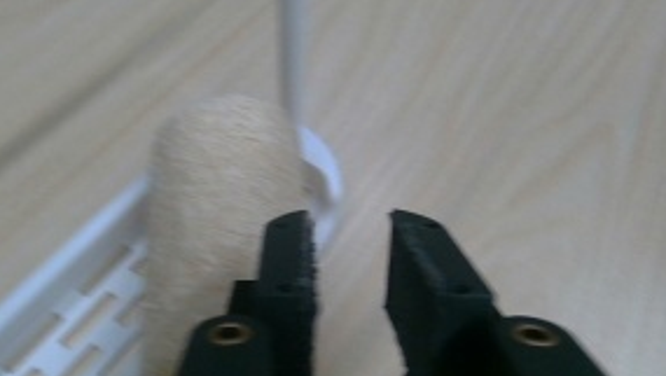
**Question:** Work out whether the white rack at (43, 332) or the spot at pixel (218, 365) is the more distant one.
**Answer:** white rack at (43, 332)

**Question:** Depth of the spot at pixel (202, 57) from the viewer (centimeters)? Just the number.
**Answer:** 23.5

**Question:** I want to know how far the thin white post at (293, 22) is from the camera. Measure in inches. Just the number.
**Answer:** 5.9

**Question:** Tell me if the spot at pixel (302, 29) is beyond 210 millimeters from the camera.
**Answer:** no

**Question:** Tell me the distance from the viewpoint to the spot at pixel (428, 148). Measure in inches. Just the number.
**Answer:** 8.5

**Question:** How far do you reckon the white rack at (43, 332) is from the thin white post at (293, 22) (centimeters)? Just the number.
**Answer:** 12.6

